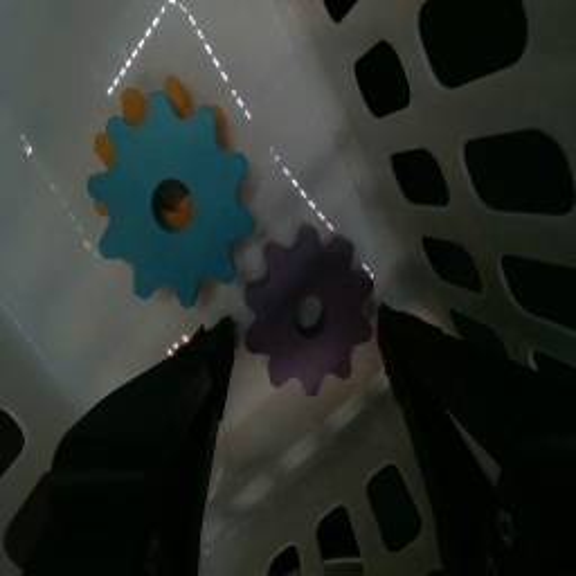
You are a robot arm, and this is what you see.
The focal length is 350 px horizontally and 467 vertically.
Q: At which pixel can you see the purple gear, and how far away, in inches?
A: (309, 309), 5.9in
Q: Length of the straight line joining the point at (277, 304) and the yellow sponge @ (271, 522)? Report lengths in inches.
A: I can't tell, because I don't see any yellow sponge.
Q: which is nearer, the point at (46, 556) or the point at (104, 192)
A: the point at (46, 556)
